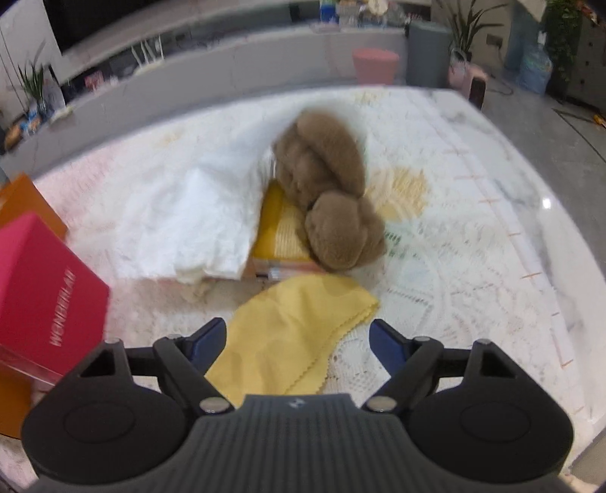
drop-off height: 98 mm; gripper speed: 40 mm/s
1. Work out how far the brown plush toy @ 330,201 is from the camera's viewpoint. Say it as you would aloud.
One hundred seventy-five millimetres.
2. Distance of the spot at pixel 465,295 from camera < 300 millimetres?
Yes.
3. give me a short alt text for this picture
a robot gripper reaches toward a yellow cloth and a brown fuzzy item on a white patterned table.
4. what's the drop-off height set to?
98 mm
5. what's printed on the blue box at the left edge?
the box is actually red, and it says wonderlab
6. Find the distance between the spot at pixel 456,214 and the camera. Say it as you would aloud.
Two hundred forty-eight millimetres.
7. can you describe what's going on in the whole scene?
a black gripper is at the bottom of the view, facing a table with a white patterned cover. on it are a yellow cloth, a fuzzy brown item, something white and crumpled, and a red box at the left. behind the table there's a grey ledge with a pink container, a grey bin and some plants.
